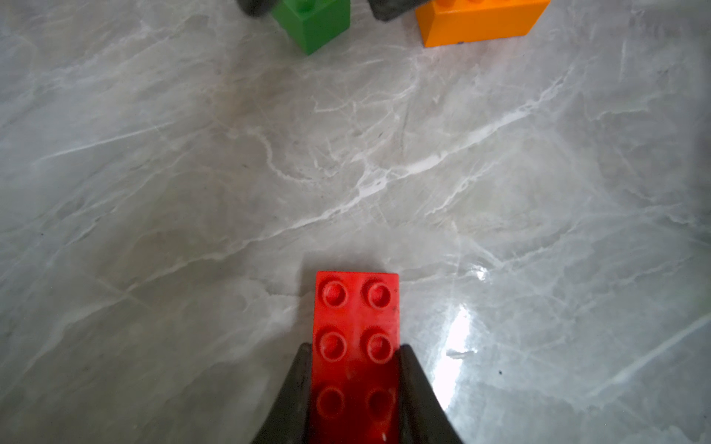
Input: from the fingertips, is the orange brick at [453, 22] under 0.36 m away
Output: yes
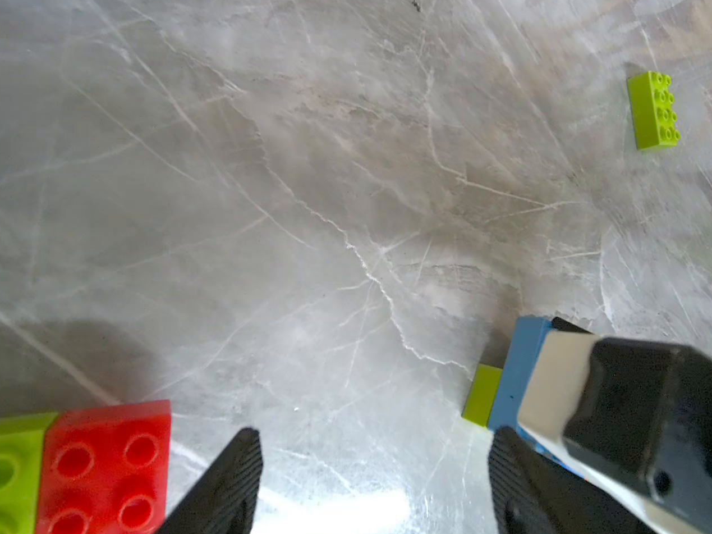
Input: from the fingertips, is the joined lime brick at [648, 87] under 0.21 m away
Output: no
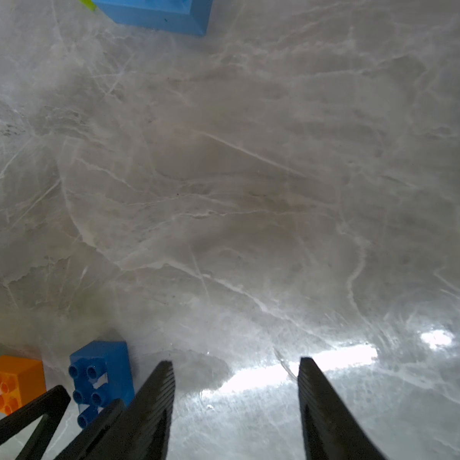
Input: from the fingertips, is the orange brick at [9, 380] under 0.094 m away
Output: no
